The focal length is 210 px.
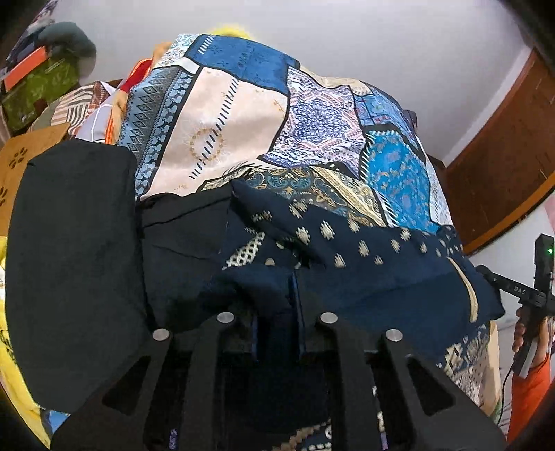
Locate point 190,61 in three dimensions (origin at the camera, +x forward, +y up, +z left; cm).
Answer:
(25.1, 26.6, 14.3)

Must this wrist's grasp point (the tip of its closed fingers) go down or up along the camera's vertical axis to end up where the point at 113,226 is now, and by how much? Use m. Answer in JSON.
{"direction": "up", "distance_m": 0.033}

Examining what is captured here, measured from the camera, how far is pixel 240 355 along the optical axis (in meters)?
0.065

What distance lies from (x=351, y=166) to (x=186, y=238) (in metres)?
0.254

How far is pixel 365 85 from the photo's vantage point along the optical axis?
0.439 metres

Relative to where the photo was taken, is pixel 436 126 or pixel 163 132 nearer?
pixel 163 132

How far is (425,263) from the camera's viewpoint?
0.171 metres

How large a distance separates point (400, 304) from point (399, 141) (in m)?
0.340

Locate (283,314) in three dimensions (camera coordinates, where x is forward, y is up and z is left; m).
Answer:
(0.097, -0.044, -0.002)

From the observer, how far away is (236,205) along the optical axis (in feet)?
0.508

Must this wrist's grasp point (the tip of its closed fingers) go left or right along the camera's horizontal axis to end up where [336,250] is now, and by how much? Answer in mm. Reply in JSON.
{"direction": "right", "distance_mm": 43}

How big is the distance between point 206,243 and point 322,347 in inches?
5.03

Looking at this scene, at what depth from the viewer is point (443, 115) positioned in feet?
3.857

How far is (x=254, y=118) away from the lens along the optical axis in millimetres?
309

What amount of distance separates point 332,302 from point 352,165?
245 mm

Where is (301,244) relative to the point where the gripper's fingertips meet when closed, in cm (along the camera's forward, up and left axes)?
(1.4, 2.1, -1.6)

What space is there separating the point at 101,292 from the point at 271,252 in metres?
0.126

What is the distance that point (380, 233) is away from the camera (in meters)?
0.170

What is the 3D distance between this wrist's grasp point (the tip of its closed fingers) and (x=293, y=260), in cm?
2.2

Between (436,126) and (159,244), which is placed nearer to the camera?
(159,244)

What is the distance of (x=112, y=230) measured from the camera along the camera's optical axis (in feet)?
0.427

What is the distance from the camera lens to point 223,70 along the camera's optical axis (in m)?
0.284

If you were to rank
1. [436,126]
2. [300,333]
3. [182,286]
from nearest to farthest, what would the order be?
[300,333] < [182,286] < [436,126]

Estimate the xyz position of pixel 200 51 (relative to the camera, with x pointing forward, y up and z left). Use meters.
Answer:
(0.264, 0.301, 0.136)

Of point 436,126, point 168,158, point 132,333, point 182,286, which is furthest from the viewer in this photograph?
point 436,126

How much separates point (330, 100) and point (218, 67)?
0.801 feet

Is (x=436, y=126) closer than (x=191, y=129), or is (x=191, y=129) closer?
(x=191, y=129)
